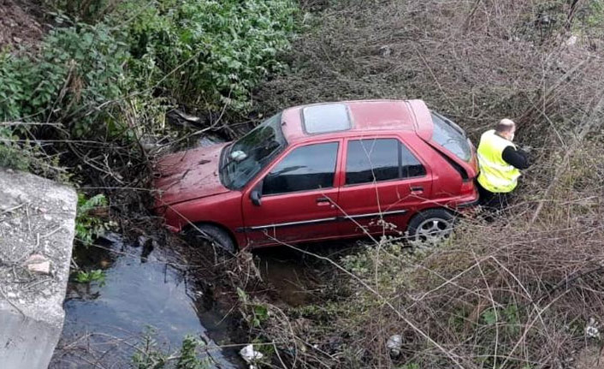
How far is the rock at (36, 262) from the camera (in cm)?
504.3
